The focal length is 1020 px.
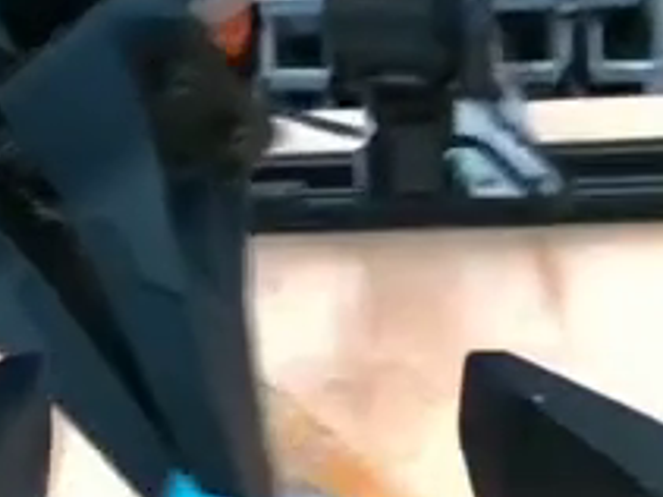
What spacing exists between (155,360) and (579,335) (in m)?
0.414

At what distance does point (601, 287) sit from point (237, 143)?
0.428m

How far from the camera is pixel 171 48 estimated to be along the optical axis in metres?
0.148

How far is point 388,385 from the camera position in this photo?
1.631 feet

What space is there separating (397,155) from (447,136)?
0.033m

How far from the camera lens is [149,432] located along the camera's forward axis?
0.146m

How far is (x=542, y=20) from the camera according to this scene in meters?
2.201

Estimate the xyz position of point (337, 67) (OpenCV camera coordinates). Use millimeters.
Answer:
(1, -105, 592)

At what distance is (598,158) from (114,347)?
542 millimetres

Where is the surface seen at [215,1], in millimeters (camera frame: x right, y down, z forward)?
(-20, -41, 167)

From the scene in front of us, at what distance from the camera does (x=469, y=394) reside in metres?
0.109

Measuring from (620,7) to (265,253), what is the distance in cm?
179.4

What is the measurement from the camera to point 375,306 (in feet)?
1.821

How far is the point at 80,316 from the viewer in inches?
5.98

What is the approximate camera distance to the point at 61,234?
0.547 ft

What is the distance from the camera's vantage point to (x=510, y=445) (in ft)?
0.320

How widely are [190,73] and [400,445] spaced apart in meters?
0.331

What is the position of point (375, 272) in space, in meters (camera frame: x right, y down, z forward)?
(0.022, 0.013, 0.586)
